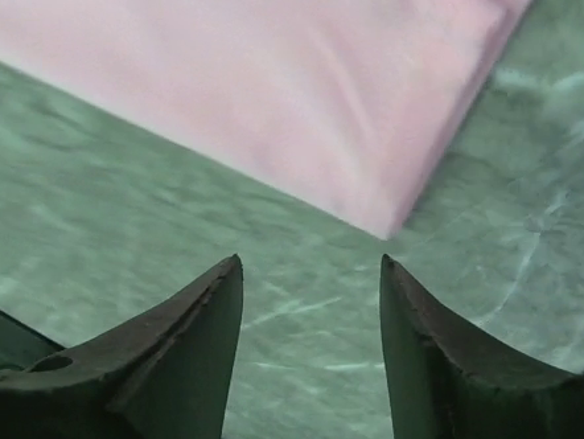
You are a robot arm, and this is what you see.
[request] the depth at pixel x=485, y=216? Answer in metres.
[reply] approx. 0.188 m
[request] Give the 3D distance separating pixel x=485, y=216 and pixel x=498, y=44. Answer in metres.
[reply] approx. 0.064 m
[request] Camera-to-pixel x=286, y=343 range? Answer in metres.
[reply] approx. 0.281 m
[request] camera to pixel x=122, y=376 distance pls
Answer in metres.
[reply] approx. 0.071 m
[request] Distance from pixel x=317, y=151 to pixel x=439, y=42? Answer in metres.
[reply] approx. 0.062 m
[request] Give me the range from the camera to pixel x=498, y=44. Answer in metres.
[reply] approx. 0.151 m
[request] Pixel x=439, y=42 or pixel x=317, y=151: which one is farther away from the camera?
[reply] pixel x=317, y=151
